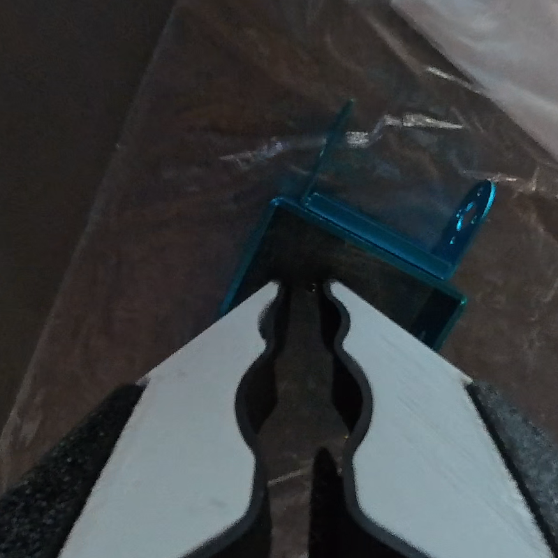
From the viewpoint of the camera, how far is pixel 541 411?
159 mm

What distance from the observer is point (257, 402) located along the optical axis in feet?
0.330

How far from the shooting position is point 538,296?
0.152m

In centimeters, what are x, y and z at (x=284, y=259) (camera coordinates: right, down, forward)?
(0.2, -0.4, 15.4)

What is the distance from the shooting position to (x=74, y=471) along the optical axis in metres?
0.077

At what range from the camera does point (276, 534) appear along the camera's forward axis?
0.569ft

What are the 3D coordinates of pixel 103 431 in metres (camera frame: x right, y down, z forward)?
(-0.029, 0.026, 0.084)

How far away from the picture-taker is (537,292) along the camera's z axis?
15.2 cm

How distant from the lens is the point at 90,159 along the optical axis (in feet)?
0.502

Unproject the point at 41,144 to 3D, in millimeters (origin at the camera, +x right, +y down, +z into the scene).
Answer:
(-65, -36, 153)

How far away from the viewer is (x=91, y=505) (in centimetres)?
7.1

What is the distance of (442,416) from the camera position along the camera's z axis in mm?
84
